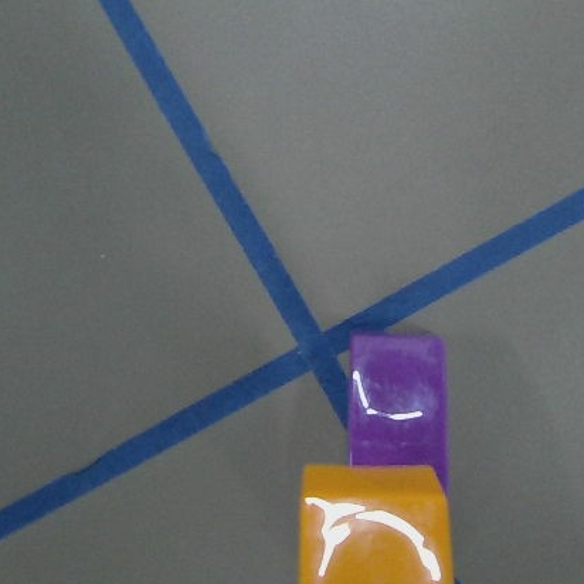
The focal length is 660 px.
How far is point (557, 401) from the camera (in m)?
0.23
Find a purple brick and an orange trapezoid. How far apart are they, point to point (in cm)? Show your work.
Purple brick: at (397, 403), depth ≈ 21.0 cm
Orange trapezoid: at (373, 546), depth ≈ 14.7 cm
Offset in the image plane ≈ 2.4 cm
Depth offset = 21.0 − 14.7 = 6.3 cm
Distance = √(offset in the image plane² + depth offset²) = √(2.4² + 6.3²) = 6.7 cm
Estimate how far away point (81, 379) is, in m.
0.24
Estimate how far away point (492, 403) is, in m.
0.23
